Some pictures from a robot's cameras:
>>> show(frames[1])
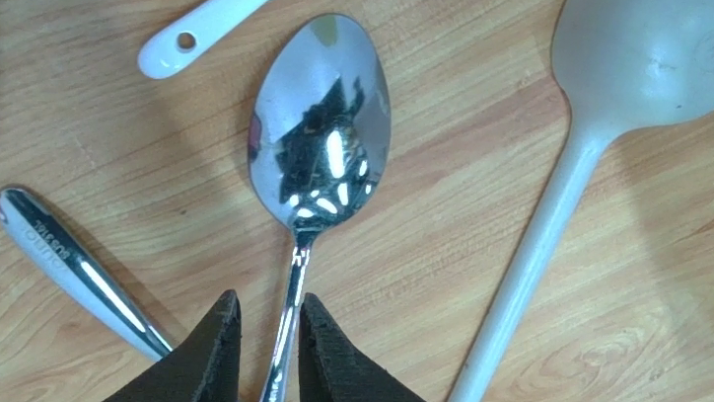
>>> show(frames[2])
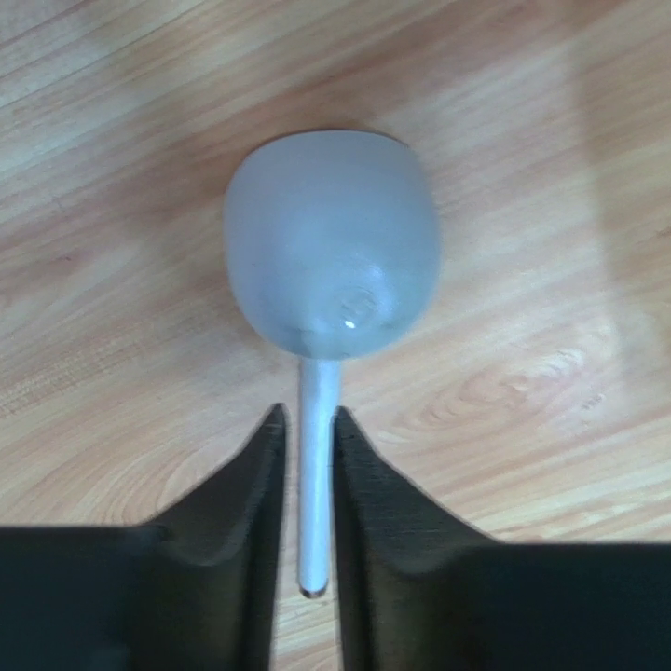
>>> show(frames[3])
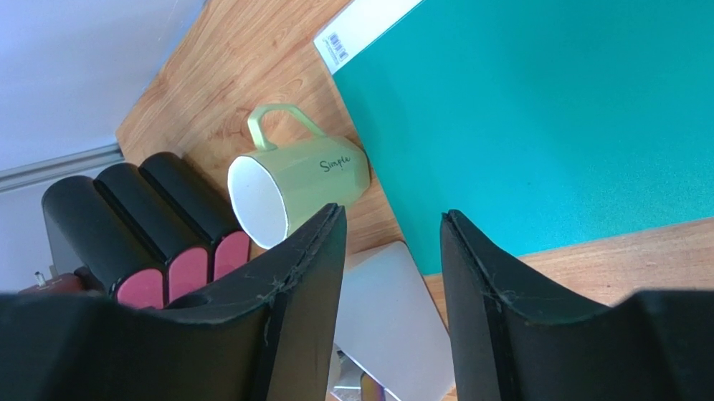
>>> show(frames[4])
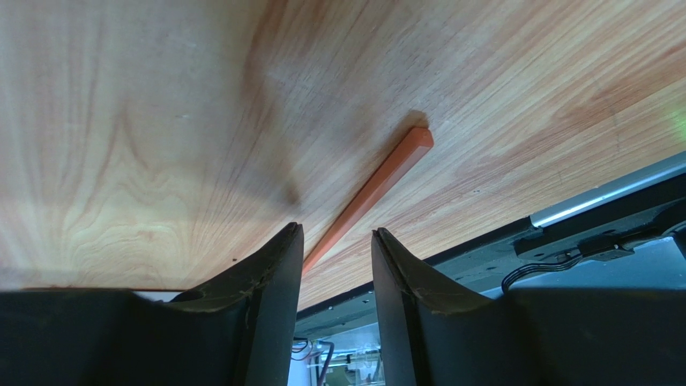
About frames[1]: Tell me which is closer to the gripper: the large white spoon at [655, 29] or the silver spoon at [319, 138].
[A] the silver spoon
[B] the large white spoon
[A]
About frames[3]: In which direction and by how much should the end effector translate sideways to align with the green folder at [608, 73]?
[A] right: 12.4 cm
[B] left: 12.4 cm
[A]
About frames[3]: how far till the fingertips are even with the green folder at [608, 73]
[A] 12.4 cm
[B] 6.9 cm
[A]
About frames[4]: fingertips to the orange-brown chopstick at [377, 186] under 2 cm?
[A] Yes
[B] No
[B]
